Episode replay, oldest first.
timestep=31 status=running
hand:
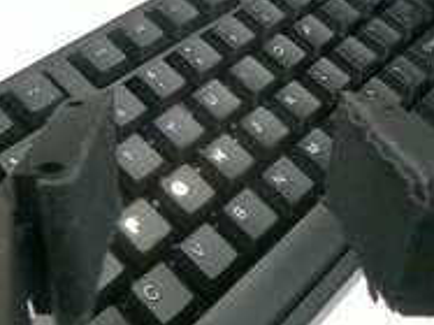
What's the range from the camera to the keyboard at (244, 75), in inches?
About 7.4 inches
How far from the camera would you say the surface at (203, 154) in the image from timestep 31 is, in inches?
About 6.5 inches
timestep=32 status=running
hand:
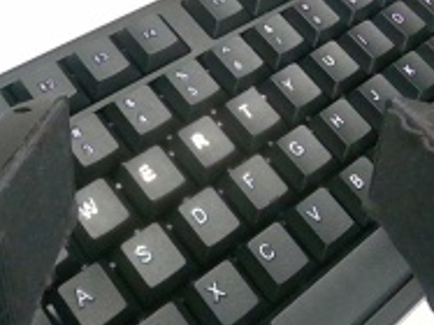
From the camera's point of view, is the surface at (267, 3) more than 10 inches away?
No
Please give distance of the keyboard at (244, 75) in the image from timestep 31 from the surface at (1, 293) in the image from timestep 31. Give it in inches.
About 5.5 inches
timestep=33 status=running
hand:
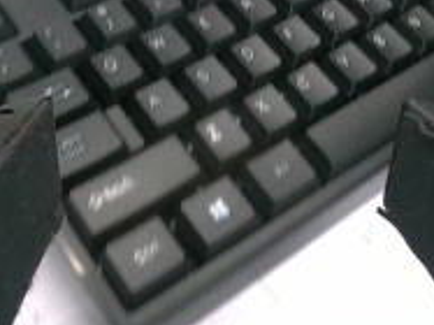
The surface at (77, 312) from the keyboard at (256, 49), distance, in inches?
About 4.0 inches
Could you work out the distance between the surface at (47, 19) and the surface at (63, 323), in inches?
About 3.9 inches
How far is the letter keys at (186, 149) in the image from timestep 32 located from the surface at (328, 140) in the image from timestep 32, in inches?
About 1.8 inches
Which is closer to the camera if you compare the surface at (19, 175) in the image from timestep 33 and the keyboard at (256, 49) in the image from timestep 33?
The surface at (19, 175) in the image from timestep 33
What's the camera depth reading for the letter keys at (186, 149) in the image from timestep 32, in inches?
About 5.8 inches
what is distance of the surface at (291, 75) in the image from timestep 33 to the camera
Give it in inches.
About 6.7 inches
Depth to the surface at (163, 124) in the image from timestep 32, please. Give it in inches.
About 5.9 inches
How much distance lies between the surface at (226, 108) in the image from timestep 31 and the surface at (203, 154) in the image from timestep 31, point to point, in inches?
About 0.9 inches
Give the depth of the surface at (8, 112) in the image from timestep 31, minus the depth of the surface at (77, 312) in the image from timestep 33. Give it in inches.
1.1 inches
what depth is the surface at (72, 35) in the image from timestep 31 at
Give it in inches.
About 8.3 inches
